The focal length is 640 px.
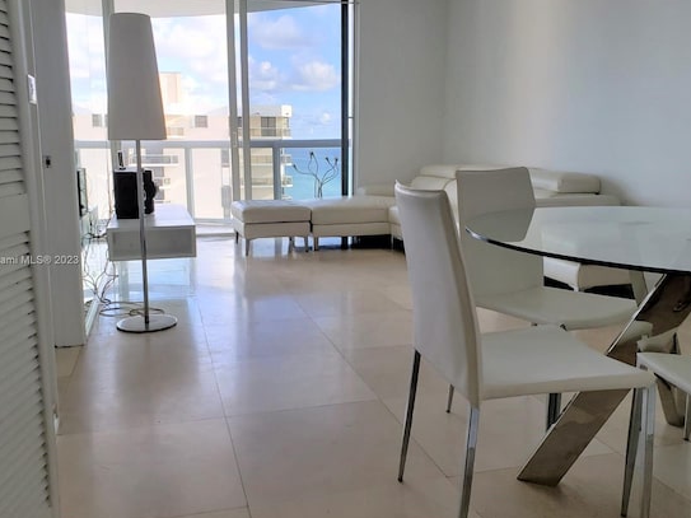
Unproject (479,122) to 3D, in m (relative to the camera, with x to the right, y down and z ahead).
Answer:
(1.27, -1.29, 6.10)

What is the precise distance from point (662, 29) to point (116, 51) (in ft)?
10.2

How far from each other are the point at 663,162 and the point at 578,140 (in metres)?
0.84

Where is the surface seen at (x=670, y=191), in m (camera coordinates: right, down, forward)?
(1.93, -0.40, 3.87)

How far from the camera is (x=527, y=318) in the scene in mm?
2027

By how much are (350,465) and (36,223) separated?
1147 millimetres

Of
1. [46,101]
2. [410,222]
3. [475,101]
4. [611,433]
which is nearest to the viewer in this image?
[410,222]

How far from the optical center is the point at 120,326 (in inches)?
131

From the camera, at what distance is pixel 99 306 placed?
376 centimetres

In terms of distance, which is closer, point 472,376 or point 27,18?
point 472,376

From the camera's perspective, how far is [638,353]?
1740 millimetres

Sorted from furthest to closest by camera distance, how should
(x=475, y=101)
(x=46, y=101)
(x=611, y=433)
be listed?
(x=475, y=101)
(x=46, y=101)
(x=611, y=433)

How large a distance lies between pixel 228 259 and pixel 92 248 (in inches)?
61.3

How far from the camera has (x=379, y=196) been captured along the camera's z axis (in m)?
6.21

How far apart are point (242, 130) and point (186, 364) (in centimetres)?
407

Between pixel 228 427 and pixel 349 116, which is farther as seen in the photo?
pixel 349 116

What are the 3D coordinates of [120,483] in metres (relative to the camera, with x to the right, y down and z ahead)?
(-0.66, 0.65, 1.84)

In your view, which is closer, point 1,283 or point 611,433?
point 1,283

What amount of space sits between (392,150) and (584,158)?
2.50 m

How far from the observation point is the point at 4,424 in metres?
1.29

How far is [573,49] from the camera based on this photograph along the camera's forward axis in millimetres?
4659

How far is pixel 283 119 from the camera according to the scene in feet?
21.5

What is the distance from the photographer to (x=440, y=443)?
211 centimetres
